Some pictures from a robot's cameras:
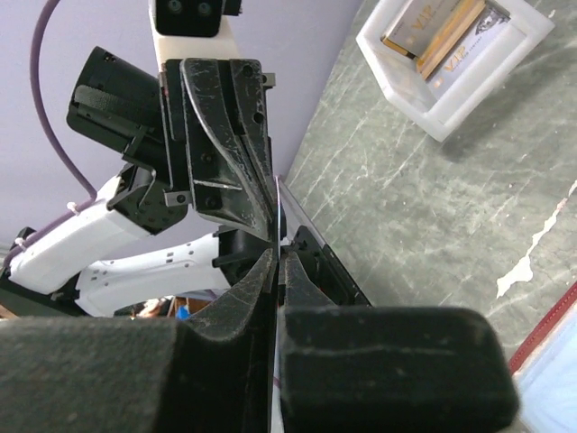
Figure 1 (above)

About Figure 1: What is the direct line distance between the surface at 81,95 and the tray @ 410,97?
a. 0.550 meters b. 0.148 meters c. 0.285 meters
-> c
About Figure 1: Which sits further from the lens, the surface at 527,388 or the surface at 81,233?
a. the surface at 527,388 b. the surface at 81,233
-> b
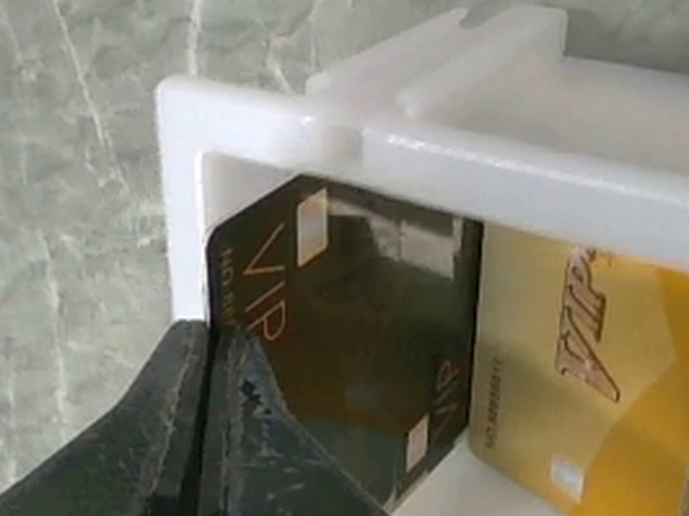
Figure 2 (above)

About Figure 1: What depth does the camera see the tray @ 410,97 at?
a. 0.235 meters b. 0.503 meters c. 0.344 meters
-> c
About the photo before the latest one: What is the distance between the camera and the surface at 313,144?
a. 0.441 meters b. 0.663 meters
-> b
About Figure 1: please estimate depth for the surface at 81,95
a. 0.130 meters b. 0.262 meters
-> b
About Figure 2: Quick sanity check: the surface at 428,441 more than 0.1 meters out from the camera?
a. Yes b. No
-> a
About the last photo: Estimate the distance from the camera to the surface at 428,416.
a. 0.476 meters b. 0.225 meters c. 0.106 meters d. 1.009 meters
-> b
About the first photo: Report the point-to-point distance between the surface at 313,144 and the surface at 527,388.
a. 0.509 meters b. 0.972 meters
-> a
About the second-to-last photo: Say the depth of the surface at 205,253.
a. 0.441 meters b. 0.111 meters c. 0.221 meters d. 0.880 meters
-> a
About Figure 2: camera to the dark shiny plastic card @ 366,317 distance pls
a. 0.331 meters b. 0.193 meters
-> b
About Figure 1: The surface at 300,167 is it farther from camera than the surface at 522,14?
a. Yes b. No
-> a
